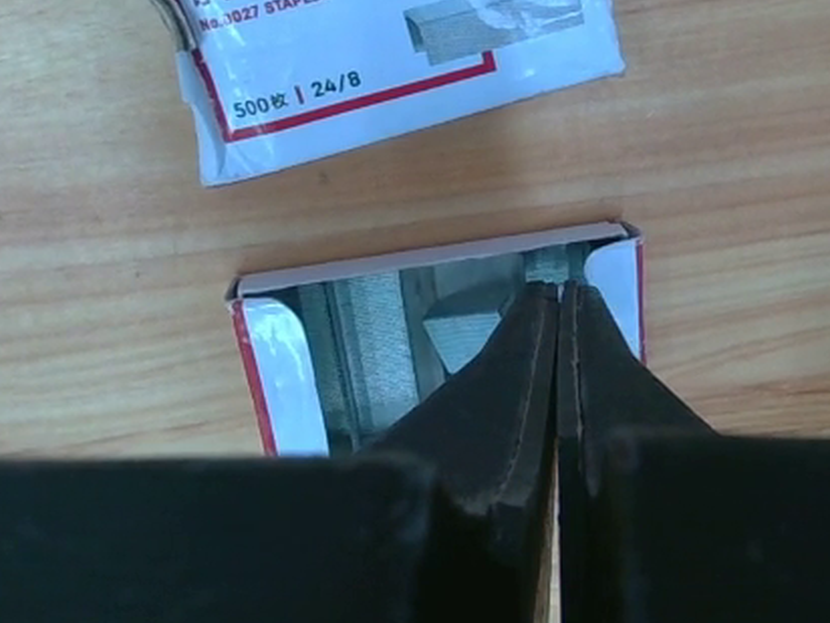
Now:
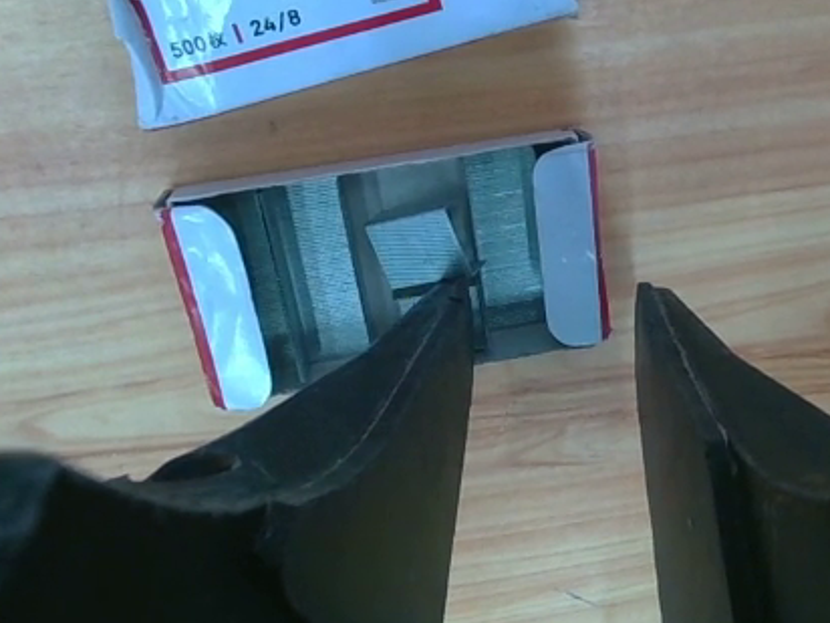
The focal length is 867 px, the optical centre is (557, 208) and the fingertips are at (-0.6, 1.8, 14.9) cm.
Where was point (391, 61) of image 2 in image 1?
[445, 120]
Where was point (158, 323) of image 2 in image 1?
[207, 368]
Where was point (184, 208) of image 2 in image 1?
[254, 300]
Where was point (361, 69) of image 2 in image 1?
[415, 128]
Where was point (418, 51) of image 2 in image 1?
[470, 110]
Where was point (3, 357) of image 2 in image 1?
[55, 402]
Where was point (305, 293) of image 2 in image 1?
[360, 372]
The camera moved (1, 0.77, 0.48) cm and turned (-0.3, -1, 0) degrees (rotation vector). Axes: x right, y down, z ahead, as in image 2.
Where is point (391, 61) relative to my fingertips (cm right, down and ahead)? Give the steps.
In image 1: (445, 120)
Lens distortion: small
Without the rotation = (445, 120) rotated by (0.3, 1, 0) degrees = (460, 116)
Shift in x = 460 - 391 = 69 px
Pixels from centre = 460 - 557 = -97 px
Depth = (focal length * move right - pixels from centre * move ahead) / shift = (867 * 1 - (-97) * 0.48) / 69 = (867 - (-46.56)) / 69 = 913.56 / 69 = 13.2 cm
Right of the camera = (x - centre x) * depth / focal length = (391 - 557) * 13.2 / 867 = -2.5 cm
Down from the camera = (y - centre y) * depth / focal length = (61 - 208) * 13.2 / 867 = -2.2 cm
Offset = (right, down, depth) - fingertips = (-2.5, -2.2, 13.2) - (-0.6, 1.8, 14.9) = (-1.9, -4.0, -1.7) cm
Between the fingers? no
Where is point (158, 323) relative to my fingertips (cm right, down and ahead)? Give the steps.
In image 1: (207, 368)
Lens distortion: small
Without the rotation = (207, 368) rotated by (0.3, 1, 0) degrees = (225, 362)
Shift in x = 225 - 158 = 67 px
Pixels from centre = 225 - 557 = -332 px
Depth = (focal length * move right - pixels from centre * move ahead) / shift = (867 * 1 - (-332) * 0.48) / 67 = (867 - (-159.36)) / 67 = 1026.36 / 67 = 15.3 cm
Right of the camera = (x - centre x) * depth / focal length = (158 - 557) * 15.3 / 867 = -7.0 cm
Down from the camera = (y - centre y) * depth / focal length = (323 - 208) * 15.3 / 867 = 2.0 cm
Offset = (right, down, depth) - fingertips = (-7.0, 2.0, 15.3) - (-0.6, 1.8, 14.9) = (-6.4, 0.2, 0.4) cm
Between the fingers? no
